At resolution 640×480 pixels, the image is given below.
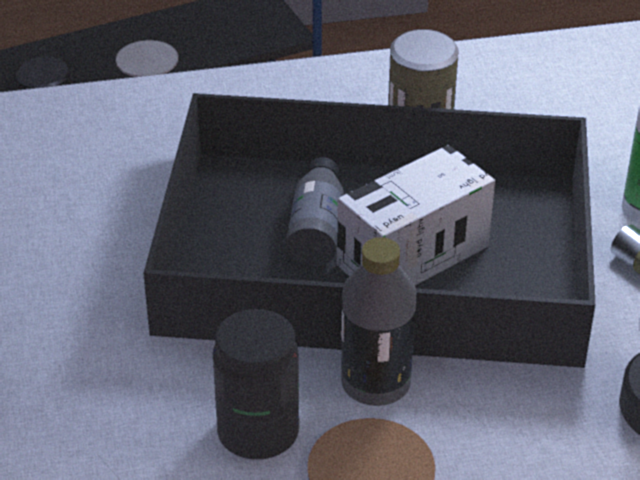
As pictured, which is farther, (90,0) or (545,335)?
(90,0)

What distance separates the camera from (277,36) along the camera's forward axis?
252.8cm

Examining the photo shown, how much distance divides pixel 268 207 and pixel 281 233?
0.132 ft

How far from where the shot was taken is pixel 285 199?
1.480 meters

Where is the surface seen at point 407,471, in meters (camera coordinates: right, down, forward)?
(0.070, 0.185, 1.225)

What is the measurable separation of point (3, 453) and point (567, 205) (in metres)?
0.585

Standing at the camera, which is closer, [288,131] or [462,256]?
[462,256]

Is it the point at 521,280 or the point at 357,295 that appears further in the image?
the point at 521,280

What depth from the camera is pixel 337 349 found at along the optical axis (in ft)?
4.369

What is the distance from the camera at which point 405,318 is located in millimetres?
1226

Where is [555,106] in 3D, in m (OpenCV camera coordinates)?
(0.246, -0.140, 1.600)

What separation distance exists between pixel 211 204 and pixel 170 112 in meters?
0.160

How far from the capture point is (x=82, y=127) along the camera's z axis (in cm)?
157.0

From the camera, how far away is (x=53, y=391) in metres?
1.294

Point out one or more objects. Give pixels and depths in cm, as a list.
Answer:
- jar [256, 384]: 117.3 cm
- box [420, 214]: 133.9 cm

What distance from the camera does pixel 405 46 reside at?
1.466m

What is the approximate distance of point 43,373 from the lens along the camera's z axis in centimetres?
130.9

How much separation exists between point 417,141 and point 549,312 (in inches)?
11.18
